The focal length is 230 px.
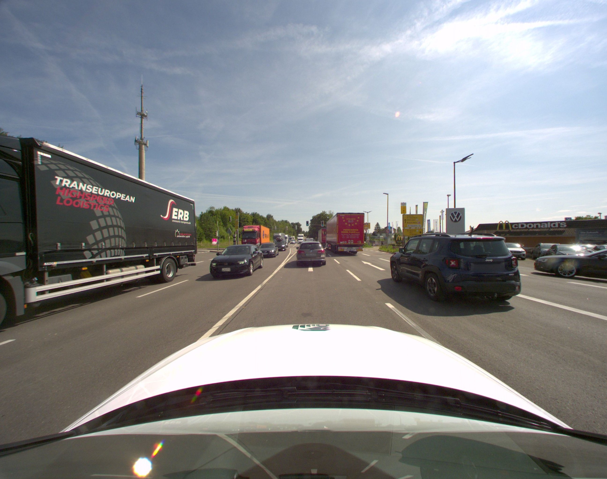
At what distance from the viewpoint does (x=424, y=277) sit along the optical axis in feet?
19.6

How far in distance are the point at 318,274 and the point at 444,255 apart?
5.72 m

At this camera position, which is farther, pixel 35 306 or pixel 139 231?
pixel 139 231

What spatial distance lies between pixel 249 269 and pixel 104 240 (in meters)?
5.22

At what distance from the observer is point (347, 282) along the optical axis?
816 cm

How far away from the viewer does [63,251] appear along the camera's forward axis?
214 inches

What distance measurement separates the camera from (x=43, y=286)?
512 cm

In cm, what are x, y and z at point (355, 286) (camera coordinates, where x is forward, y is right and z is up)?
(726, 152, -153)

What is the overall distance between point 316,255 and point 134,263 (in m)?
8.03

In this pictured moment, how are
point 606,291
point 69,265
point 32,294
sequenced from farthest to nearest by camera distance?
1. point 606,291
2. point 69,265
3. point 32,294

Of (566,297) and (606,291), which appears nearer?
(566,297)

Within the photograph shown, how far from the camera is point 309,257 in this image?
12.6 m

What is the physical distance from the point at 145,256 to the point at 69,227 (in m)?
2.76

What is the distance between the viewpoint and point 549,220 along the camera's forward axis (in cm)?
2815

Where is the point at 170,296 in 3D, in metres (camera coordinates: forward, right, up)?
(6.73, -4.06, -1.72)

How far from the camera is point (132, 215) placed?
300 inches

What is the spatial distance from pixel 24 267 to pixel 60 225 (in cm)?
121

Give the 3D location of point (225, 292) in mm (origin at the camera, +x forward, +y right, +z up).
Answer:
(6948, -2503, -1642)

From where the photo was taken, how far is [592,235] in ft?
69.0

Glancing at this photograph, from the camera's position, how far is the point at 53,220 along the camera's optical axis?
5398 mm

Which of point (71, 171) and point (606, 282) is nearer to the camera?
point (71, 171)

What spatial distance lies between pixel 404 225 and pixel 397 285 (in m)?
19.7

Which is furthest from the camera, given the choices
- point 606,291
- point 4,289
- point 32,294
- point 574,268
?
point 574,268
